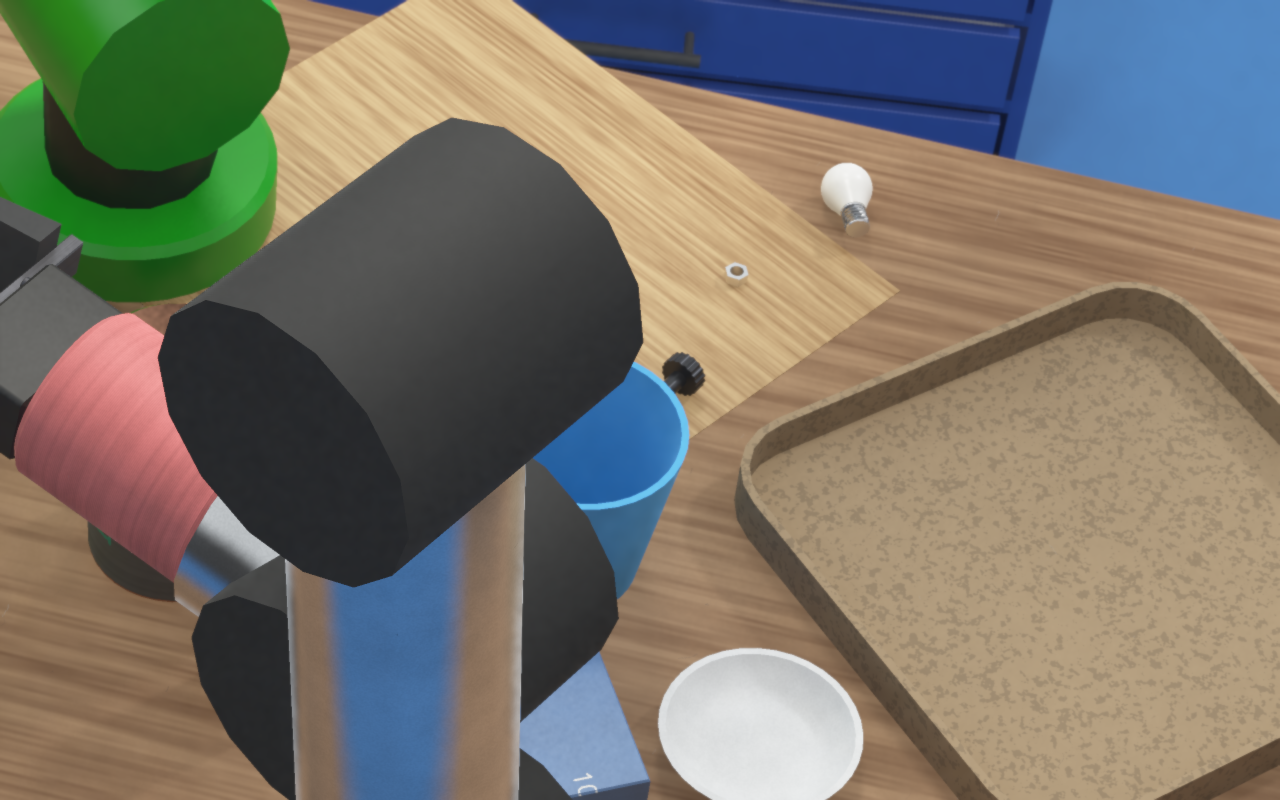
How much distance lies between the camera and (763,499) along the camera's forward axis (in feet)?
5.276

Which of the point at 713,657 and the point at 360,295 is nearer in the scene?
the point at 360,295

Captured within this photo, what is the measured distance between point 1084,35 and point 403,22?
1553mm

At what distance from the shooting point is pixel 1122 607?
158.7 cm

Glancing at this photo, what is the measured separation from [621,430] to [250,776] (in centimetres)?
21.6

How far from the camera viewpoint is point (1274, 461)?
1653 millimetres

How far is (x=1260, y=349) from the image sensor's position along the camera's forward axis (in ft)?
5.589

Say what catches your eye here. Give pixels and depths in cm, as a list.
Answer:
- bowl (760, 727): 152.3 cm

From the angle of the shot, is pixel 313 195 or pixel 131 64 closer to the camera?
pixel 131 64

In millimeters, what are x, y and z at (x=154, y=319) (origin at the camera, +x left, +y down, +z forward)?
(196, -32, 1498)

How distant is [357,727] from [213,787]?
1.080 ft

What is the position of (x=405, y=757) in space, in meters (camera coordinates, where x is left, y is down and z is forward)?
(0.074, 0.113, 1.172)

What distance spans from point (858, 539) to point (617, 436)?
0.384ft

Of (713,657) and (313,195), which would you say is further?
(313,195)

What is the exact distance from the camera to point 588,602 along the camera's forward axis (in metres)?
1.241

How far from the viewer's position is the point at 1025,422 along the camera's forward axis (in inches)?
65.12

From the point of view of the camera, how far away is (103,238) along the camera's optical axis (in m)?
1.630

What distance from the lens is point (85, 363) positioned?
1243mm
